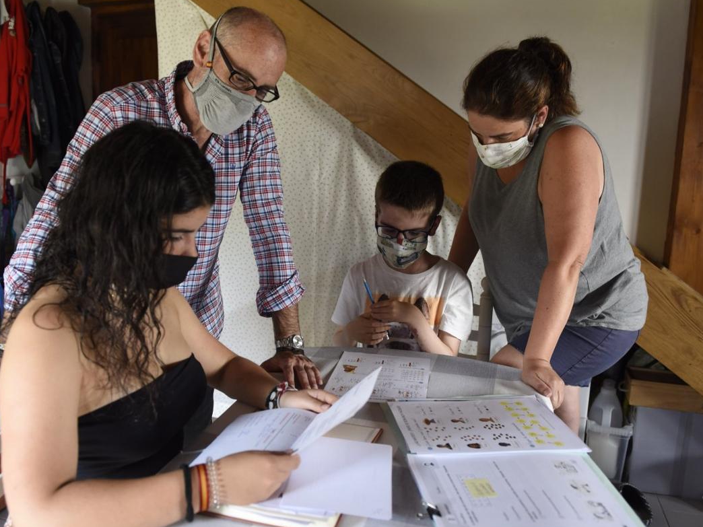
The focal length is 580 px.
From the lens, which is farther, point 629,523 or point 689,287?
point 689,287

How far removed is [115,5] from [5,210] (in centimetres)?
146

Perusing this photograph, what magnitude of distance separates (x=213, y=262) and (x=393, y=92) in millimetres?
914

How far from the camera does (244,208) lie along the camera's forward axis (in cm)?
163

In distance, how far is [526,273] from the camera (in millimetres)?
1456

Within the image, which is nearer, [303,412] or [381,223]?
[303,412]

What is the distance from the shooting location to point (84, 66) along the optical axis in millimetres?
3999

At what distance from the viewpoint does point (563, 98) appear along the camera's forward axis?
1359mm

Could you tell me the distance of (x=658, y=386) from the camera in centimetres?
225

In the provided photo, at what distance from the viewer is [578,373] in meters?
1.52

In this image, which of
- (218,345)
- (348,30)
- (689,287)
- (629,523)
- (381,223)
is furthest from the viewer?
(348,30)

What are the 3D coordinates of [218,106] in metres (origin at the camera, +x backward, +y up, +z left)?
(-1.39, 0.37, 0.31)

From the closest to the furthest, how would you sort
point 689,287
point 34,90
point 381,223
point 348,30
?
1. point 381,223
2. point 689,287
3. point 348,30
4. point 34,90

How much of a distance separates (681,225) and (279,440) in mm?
1974

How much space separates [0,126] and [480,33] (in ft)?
9.07

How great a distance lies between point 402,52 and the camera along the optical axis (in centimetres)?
246

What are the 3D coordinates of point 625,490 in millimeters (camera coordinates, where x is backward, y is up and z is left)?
(-2176, -854, -1027)

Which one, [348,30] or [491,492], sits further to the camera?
[348,30]

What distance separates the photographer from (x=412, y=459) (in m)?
0.88

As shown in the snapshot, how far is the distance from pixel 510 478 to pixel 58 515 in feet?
1.88

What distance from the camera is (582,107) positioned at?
235cm

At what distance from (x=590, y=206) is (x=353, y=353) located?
623 mm

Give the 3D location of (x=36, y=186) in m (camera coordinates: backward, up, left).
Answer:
(-3.69, 0.48, 1.97)
